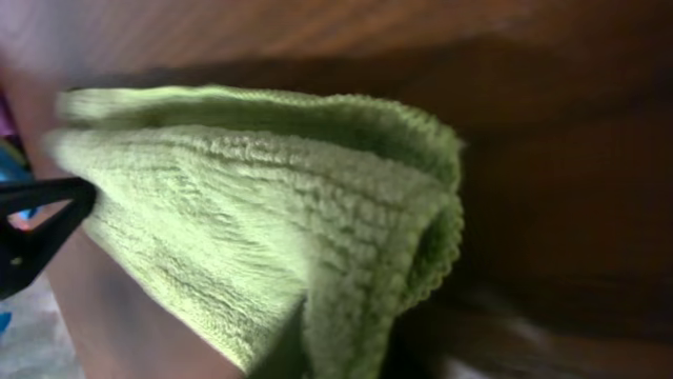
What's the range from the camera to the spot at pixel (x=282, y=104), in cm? 9.3 centimetres
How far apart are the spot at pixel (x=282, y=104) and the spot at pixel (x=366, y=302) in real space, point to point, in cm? 5.6 centimetres
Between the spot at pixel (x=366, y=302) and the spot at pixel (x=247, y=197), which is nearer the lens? the spot at pixel (x=366, y=302)
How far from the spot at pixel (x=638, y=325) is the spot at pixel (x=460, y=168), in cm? 3.8 centimetres
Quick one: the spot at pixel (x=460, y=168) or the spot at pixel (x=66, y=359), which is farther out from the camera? the spot at pixel (x=66, y=359)
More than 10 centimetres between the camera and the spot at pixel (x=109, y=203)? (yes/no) yes
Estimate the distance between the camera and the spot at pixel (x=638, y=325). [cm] 5.5 centimetres
